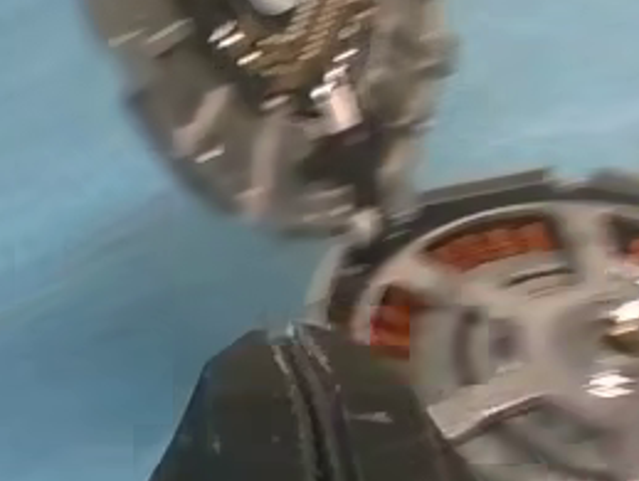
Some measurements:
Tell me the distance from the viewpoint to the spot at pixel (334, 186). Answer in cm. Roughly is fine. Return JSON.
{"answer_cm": 16}
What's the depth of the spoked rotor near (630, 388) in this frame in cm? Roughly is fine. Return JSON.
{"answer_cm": 15}
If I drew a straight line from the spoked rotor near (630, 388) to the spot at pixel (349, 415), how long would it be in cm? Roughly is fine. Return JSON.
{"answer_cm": 8}
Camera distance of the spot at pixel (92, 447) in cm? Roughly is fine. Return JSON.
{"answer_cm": 17}
